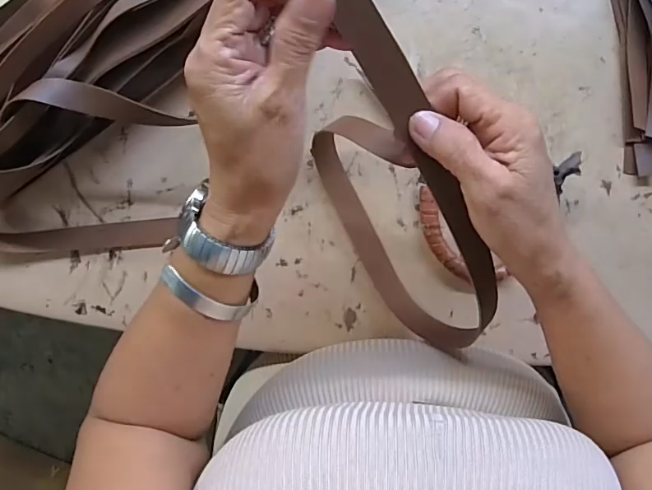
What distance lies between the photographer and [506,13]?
0.337 m

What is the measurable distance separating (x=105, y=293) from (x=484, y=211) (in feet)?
1.037

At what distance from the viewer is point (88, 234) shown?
0.389 metres

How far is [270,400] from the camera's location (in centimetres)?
35.7

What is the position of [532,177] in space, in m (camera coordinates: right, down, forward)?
(0.092, -0.029, 0.211)

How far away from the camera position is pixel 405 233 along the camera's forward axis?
372 millimetres

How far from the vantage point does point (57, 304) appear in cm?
39.7

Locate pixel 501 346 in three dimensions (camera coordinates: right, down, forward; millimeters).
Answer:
(138, 82, 377)

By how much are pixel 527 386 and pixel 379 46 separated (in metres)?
0.251

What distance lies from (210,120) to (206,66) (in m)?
0.023

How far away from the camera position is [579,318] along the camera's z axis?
0.798ft

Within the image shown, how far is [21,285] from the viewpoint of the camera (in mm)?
399

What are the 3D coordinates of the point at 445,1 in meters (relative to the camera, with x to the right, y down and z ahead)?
(0.091, -0.180, 0.340)

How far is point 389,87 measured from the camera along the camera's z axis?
0.216 metres

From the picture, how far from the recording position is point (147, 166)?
377 mm
